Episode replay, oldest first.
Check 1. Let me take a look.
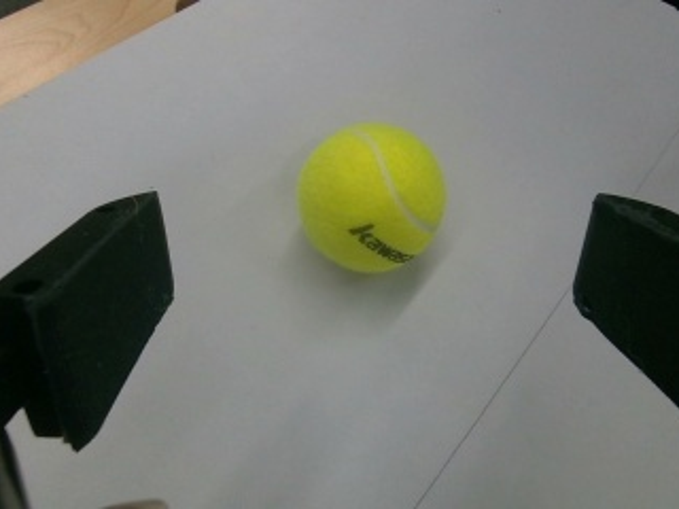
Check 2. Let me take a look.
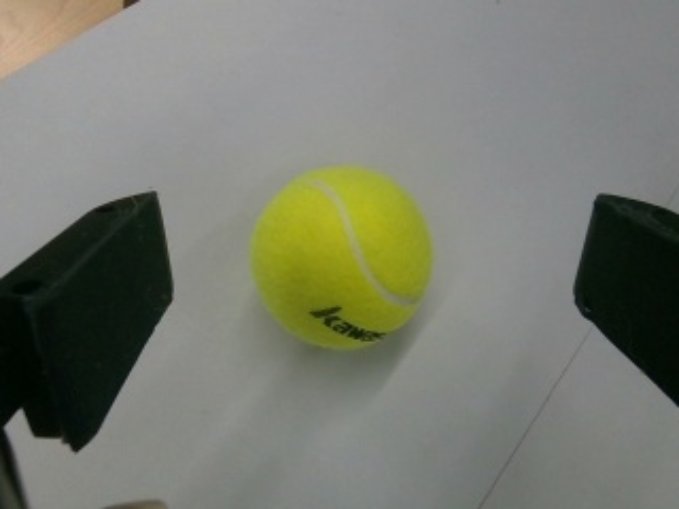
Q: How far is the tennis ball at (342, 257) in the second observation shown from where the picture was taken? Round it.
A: Close to 14 cm.
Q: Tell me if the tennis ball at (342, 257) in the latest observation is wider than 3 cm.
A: yes
